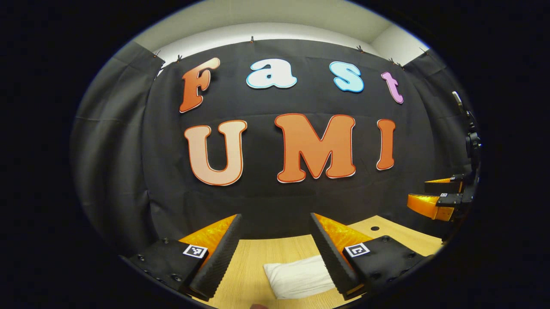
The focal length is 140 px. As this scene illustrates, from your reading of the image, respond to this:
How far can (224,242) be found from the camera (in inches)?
3.01

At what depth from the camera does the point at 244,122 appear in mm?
528

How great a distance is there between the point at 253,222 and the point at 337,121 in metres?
0.66

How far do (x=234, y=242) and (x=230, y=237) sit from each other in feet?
0.04

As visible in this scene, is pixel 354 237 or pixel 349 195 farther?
pixel 349 195

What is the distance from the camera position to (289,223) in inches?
23.10

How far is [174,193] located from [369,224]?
1080 millimetres

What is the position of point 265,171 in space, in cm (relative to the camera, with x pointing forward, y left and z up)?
(54.5, 3.8, -7.0)

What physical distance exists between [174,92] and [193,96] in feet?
0.52

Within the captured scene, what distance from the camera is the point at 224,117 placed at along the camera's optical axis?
0.53 meters

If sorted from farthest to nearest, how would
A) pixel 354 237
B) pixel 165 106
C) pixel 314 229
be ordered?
pixel 165 106, pixel 314 229, pixel 354 237

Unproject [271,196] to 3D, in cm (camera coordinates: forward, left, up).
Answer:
(55.7, 1.3, -19.6)

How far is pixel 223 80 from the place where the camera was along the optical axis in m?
0.52

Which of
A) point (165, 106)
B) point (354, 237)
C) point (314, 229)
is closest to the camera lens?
point (354, 237)

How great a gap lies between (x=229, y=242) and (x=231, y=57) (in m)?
0.83

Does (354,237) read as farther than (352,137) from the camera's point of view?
No

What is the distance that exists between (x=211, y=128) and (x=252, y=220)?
1.719 ft

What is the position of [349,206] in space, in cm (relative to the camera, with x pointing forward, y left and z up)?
(56.5, -37.2, -28.6)

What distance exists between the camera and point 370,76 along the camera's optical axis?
0.54 m

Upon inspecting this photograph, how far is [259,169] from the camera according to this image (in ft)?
1.79

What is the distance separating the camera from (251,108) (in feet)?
1.74

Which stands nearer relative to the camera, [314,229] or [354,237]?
[354,237]

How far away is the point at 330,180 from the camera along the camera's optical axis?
0.54 metres
